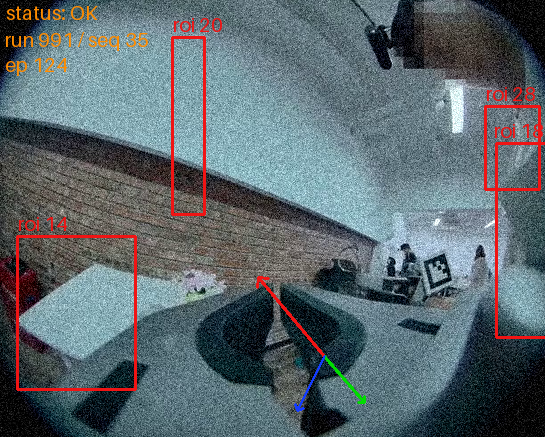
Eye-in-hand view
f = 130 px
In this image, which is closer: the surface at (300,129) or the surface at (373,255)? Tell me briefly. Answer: the surface at (300,129)
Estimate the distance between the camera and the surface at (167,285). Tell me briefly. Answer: Roughly 0.58 m from the viewpoint.
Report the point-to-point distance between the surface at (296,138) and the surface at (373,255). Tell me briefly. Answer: Close to 2.57 m.
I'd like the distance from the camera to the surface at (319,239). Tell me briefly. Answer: Depth: 1.33 m.
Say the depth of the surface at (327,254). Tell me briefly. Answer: 1.41 m or so.
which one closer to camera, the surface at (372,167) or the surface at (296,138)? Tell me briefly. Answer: The surface at (296,138), it seems.
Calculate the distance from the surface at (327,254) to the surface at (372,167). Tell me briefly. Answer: About 1.81 m apart.
